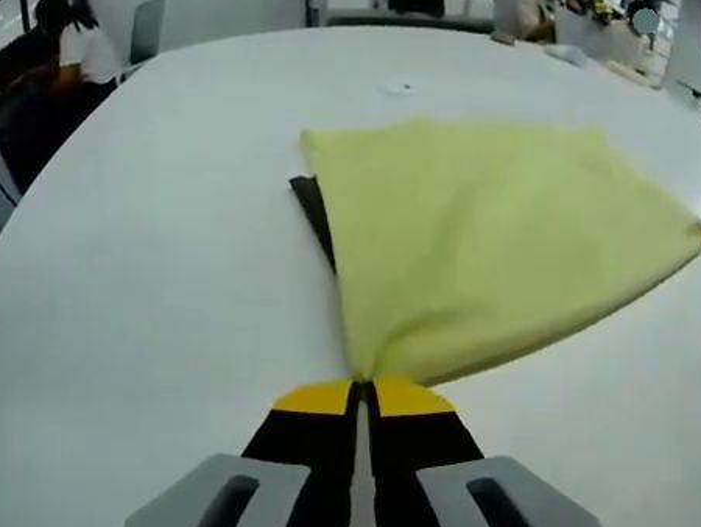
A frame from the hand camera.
the dark template at (315, 211) to the yellow garment at (494, 240) dist (m):
0.108
the yellow garment at (494, 240) depth value (m):
0.178
3D distance between pixel (500, 125) and pixel (608, 297) (m):
0.220
